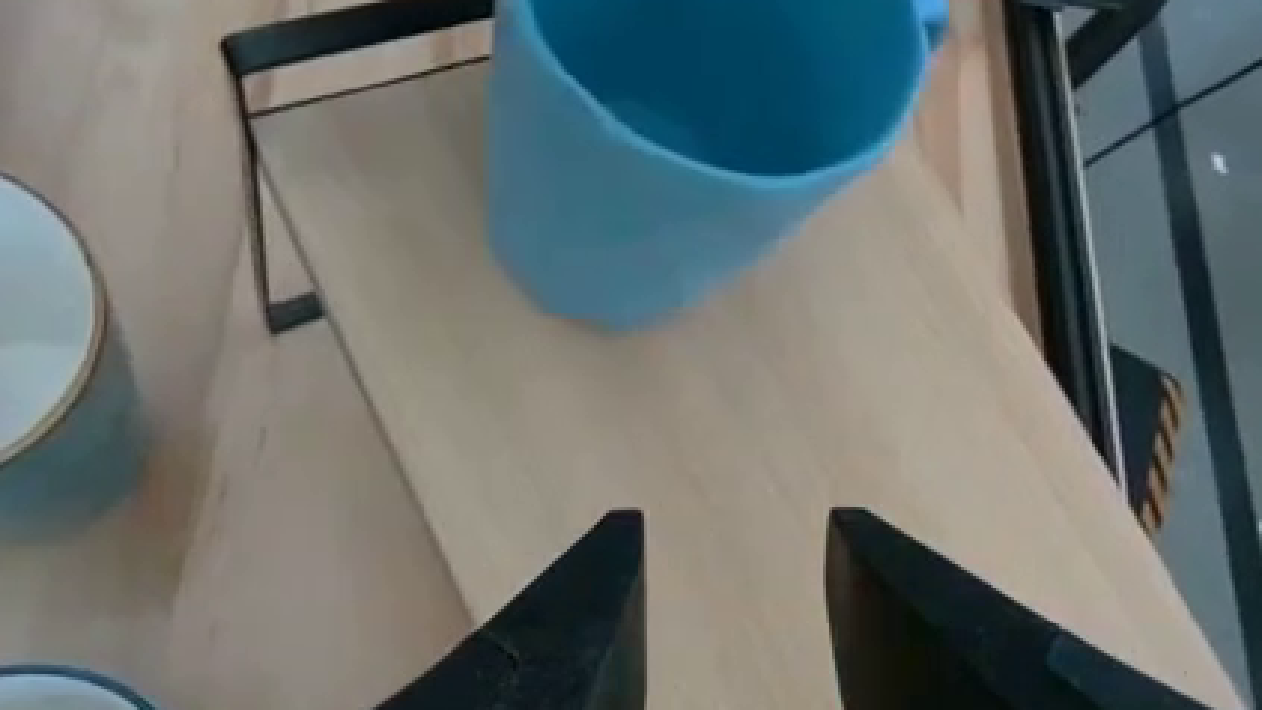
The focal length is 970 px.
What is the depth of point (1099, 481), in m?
0.302
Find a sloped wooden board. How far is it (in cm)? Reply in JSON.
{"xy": [750, 404], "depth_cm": 27.7}
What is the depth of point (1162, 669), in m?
0.289
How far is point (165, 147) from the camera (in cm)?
40.0
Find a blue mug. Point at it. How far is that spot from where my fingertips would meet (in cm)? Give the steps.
Where the fingertips would meet: at (748, 544), depth: about 10.9 cm
Blue mug: at (693, 105), depth: about 26.7 cm
Ahead = object depth - fingertip depth = 26.7 - 10.9 = 15.8 cm
Right of the fingertips: about 0.0 cm
Down from the fingertips: about -9.4 cm
Distance = sqrt(ahead^2 + right^2 + down^2) = sqrt(15.8^2 + 0.0^2 + (-9.4)^2) = 18.4 cm
